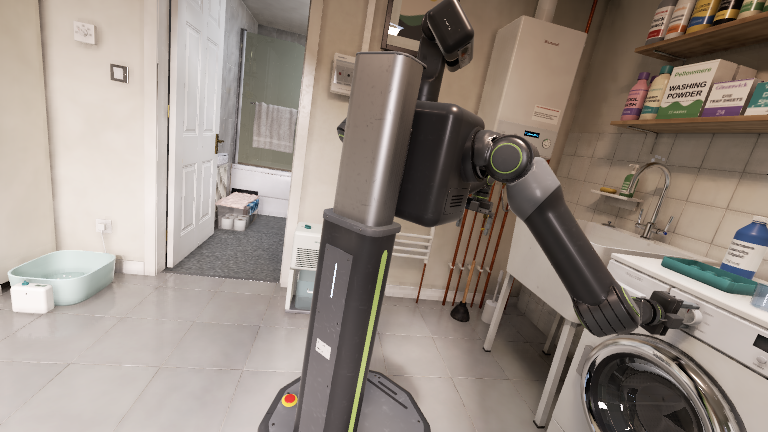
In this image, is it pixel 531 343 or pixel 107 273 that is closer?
pixel 107 273

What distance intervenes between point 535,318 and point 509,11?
207.6cm

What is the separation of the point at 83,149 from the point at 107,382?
133.4cm

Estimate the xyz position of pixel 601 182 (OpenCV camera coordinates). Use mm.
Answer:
(1316, -203, 1879)

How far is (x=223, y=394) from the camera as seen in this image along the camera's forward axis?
125.4cm

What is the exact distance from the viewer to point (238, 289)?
6.651 feet

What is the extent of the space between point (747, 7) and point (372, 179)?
1591mm

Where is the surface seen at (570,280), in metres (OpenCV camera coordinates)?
(0.367, 0.127, 0.611)

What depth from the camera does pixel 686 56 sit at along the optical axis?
1.477 meters

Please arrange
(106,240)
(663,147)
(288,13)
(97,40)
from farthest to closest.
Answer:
(288,13), (106,240), (97,40), (663,147)

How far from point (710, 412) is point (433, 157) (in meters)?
0.933

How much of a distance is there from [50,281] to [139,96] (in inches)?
41.32

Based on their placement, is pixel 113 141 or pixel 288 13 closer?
pixel 113 141

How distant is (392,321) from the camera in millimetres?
1984

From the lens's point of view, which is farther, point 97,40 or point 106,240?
point 106,240

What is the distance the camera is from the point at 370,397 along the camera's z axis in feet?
3.421

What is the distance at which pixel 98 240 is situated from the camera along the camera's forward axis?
1910mm

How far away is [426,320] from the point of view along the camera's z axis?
81.40 inches

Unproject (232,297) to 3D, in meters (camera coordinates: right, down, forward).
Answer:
(-0.940, 0.506, 1.927)

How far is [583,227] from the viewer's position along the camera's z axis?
1767 mm

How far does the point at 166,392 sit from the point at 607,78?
111.09 inches

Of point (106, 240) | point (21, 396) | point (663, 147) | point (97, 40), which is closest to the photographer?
point (21, 396)

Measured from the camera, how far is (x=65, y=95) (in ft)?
5.562
